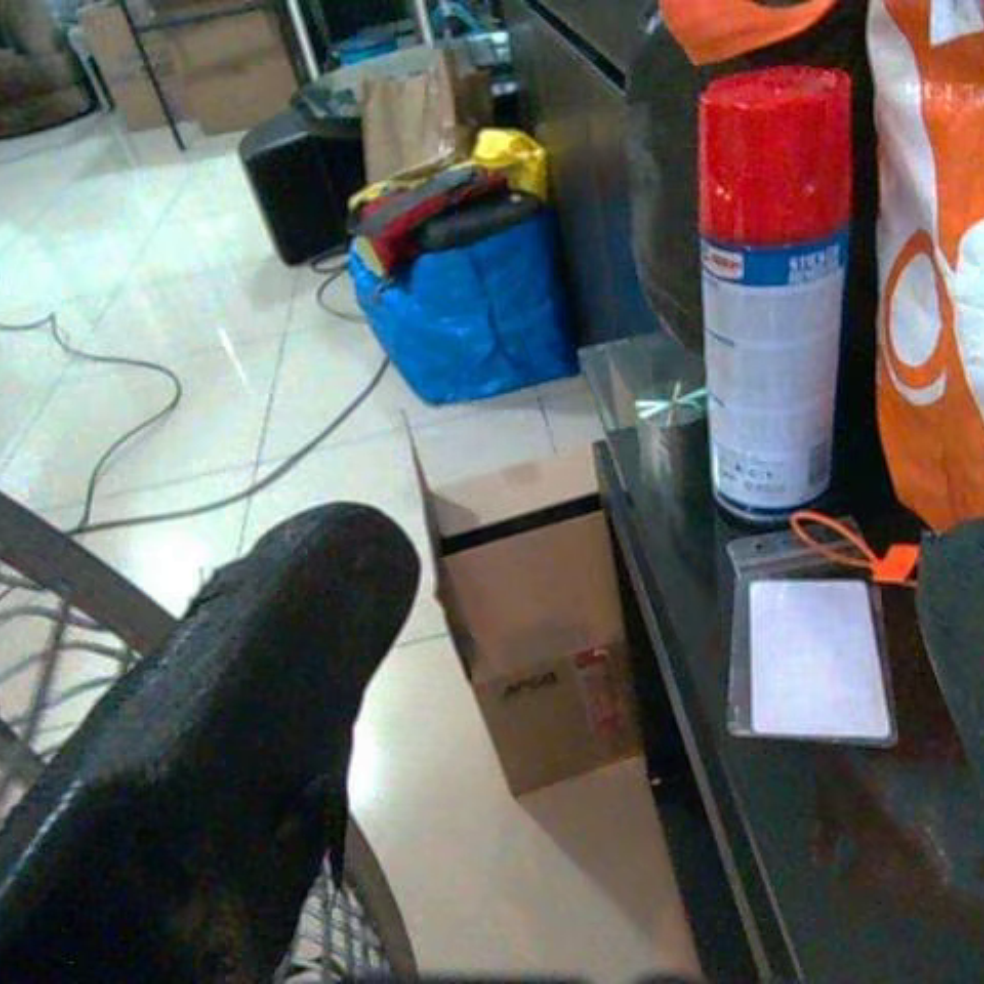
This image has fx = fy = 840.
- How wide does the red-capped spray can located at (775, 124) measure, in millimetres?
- Something like 56 millimetres.
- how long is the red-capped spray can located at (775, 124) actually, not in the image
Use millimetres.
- I make the red-capped spray can located at (775, 124) about 197 millimetres.
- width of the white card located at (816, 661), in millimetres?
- Around 53 millimetres, I'd say.
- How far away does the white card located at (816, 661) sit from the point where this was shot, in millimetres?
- It's roughly 341 millimetres from the lens.
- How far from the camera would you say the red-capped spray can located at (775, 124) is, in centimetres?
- Around 30.1 centimetres.
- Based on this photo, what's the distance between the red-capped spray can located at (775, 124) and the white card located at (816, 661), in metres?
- Somewhere around 0.208 metres.
